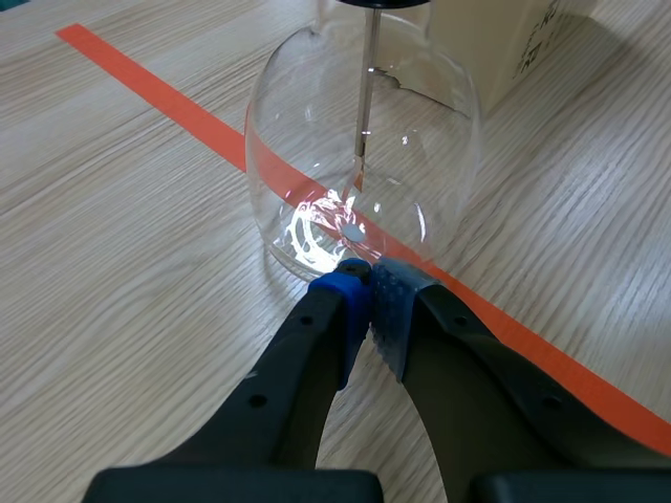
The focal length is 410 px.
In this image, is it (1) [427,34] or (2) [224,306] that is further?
(1) [427,34]

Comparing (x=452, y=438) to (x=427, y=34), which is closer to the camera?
(x=452, y=438)

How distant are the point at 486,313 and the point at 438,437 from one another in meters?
0.10

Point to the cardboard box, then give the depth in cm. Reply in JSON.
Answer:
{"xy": [493, 43], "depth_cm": 22.4}

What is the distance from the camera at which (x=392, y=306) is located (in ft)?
0.38

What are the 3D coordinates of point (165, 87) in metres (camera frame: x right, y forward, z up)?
(-0.117, 0.275, 0.116)

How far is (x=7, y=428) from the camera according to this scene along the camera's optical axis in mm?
157

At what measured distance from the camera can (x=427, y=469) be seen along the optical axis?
150mm

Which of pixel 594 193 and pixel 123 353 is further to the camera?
pixel 594 193

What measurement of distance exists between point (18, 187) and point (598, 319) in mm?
303

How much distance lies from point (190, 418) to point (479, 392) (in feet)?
0.41

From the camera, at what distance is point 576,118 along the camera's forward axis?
259mm

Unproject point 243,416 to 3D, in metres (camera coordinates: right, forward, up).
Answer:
(-0.015, 0.064, -0.025)

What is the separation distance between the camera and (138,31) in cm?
31.4

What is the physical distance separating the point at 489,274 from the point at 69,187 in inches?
8.91

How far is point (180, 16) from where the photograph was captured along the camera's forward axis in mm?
326

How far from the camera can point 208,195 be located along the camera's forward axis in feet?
0.73

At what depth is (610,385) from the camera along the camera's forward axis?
16.7cm
